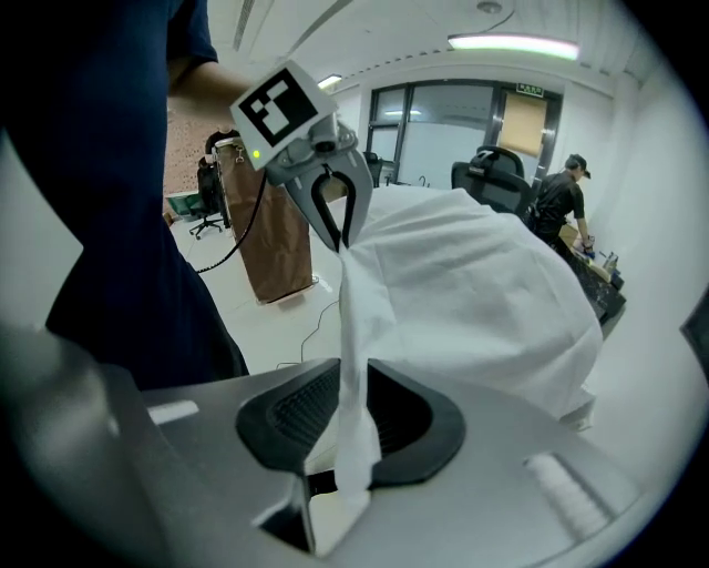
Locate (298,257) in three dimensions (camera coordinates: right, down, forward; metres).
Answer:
(-0.346, -0.120, 0.973)

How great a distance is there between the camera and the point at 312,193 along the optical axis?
0.579 ft

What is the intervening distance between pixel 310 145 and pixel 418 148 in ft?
11.526

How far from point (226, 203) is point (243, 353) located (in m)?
0.860

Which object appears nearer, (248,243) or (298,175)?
(298,175)

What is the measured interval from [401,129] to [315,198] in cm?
376.3

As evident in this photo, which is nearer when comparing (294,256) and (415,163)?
(294,256)

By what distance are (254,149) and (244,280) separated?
5.137 feet

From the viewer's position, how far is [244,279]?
1.387 metres

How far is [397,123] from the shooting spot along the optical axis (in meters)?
2.580

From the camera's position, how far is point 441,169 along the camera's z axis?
238.3cm

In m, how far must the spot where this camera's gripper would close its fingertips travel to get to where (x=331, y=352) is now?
0.965

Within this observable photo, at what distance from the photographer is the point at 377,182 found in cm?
250.6

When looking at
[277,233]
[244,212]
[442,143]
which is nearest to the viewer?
[244,212]

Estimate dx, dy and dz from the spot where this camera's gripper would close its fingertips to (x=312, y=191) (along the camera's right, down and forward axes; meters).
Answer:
(-0.042, -0.151, 0.069)

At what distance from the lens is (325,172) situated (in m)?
0.165

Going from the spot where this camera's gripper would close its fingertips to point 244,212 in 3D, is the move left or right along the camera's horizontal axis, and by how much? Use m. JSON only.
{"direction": "left", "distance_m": 0.501}

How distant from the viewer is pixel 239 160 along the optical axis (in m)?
0.512

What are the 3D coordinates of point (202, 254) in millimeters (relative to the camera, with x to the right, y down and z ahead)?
(-1895, -285, 1623)

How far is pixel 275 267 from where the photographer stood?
2.955 feet

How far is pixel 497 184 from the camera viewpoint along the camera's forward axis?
546 millimetres

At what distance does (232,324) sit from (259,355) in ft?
1.162

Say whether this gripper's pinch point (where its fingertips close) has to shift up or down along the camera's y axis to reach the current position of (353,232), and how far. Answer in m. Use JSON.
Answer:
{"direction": "up", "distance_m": 0.109}

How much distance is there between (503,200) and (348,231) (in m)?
0.801

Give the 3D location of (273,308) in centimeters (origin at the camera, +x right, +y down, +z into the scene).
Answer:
(-62.7, 23.5, 117.6)

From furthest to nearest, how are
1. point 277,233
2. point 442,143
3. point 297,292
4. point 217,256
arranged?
point 442,143
point 217,256
point 297,292
point 277,233

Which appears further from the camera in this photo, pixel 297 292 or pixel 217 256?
pixel 217 256
